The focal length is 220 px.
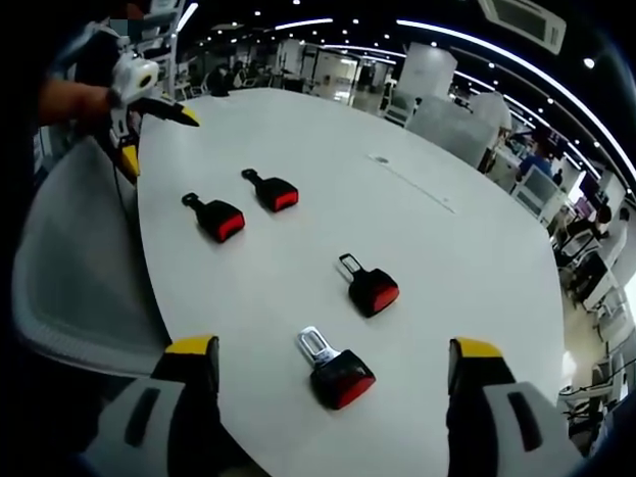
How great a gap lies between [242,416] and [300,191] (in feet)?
1.167

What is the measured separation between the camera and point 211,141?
535 millimetres

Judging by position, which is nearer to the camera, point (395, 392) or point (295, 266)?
point (395, 392)

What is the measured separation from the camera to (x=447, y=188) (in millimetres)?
535

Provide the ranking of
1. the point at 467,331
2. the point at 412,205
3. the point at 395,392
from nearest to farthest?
the point at 395,392
the point at 467,331
the point at 412,205

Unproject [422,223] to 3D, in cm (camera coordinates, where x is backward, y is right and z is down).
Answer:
(-38.5, 20.1, -3.1)

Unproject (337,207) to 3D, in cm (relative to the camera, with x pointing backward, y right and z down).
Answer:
(-37.3, 3.4, -5.3)

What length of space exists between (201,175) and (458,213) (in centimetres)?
59.3

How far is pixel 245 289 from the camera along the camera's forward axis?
0.238m

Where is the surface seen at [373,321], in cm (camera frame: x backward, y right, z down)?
(-23.3, 6.4, 9.6)

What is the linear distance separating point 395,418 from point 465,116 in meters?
1.239

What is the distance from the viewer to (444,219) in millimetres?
412

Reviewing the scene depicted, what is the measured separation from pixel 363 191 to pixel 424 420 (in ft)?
1.315

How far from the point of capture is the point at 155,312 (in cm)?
20.7

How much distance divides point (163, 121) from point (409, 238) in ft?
3.733

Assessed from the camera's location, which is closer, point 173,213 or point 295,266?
point 295,266

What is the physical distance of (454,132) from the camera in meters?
0.852

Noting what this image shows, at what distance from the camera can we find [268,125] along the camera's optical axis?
67.5 centimetres

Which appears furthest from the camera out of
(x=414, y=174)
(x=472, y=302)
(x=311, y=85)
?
(x=311, y=85)

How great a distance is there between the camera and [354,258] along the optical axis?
0.946 ft

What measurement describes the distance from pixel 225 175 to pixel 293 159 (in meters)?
0.164

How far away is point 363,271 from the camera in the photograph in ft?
0.866

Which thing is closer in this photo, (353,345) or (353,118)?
(353,345)
